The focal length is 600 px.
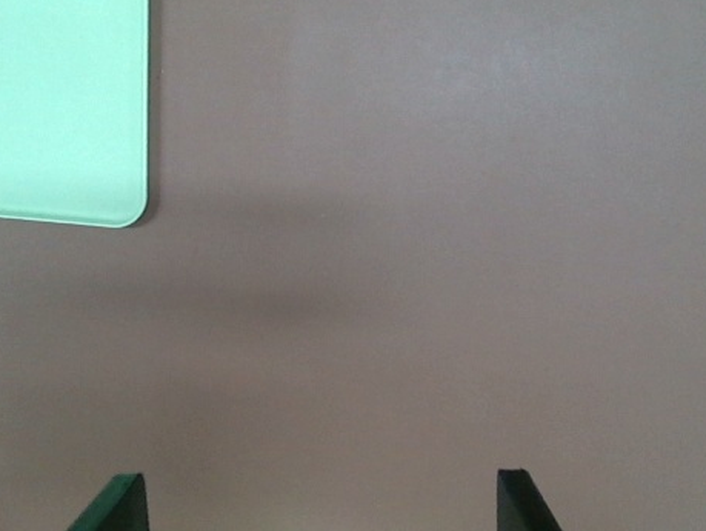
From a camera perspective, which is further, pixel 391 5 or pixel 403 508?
pixel 403 508

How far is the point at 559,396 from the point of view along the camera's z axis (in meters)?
0.65

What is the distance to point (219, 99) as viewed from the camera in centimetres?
59.4

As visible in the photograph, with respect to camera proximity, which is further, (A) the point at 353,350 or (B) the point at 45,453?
(B) the point at 45,453

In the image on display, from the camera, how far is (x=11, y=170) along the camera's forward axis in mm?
621

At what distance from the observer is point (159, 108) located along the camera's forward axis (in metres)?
0.60

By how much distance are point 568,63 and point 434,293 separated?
0.26 meters

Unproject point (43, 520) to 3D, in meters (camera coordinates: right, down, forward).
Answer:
(-0.373, 0.308, 0.719)

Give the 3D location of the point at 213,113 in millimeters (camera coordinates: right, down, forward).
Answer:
(-140, -153, 597)

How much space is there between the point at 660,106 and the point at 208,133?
0.45 m

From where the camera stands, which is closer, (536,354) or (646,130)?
(646,130)

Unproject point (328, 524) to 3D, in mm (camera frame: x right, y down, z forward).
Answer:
(-29, 303, 697)

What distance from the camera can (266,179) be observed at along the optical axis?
0.61m

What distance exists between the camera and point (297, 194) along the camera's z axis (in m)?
0.61

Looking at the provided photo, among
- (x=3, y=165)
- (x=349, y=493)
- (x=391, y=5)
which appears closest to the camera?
(x=391, y=5)

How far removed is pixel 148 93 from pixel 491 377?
464 millimetres

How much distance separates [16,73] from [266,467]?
496mm

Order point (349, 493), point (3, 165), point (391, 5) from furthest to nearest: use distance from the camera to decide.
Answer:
point (349, 493), point (3, 165), point (391, 5)

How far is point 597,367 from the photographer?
635mm

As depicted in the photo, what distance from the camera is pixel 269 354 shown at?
0.65 meters

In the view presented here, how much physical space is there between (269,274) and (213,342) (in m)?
0.10

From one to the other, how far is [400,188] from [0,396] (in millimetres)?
512

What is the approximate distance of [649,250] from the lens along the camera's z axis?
23.73 inches
